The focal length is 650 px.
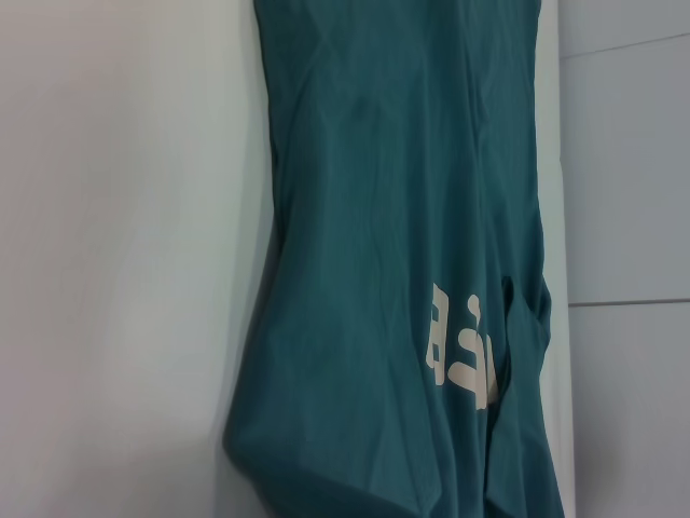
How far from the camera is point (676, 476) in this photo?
836 mm

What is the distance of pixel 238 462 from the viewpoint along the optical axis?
188mm

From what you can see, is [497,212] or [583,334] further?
[583,334]

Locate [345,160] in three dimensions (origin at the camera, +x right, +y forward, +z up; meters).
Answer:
(0.003, 0.246, 0.039)

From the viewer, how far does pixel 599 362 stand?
2.971 feet

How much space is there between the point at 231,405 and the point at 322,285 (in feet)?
0.158

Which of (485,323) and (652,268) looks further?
(652,268)

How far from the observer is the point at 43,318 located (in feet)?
0.436

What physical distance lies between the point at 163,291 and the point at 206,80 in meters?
0.064

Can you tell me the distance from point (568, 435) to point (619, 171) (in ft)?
1.257

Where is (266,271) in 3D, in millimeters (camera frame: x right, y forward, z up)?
(-23, 209, -2)

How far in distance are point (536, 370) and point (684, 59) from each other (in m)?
0.650

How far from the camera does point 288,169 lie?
215mm

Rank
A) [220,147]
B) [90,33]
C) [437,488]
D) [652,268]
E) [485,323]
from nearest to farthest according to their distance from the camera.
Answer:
[90,33]
[220,147]
[437,488]
[485,323]
[652,268]

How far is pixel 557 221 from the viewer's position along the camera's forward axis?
870 mm

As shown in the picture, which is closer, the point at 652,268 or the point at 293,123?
the point at 293,123

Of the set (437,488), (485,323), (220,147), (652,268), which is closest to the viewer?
(220,147)

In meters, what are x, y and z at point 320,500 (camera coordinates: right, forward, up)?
(-0.006, 0.212, -0.076)

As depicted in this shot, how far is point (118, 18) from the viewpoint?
0.158 meters

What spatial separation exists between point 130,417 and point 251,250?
67mm

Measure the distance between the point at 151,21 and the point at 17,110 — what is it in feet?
0.171

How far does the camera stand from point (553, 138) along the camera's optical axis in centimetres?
88.0

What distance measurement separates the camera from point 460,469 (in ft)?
1.150
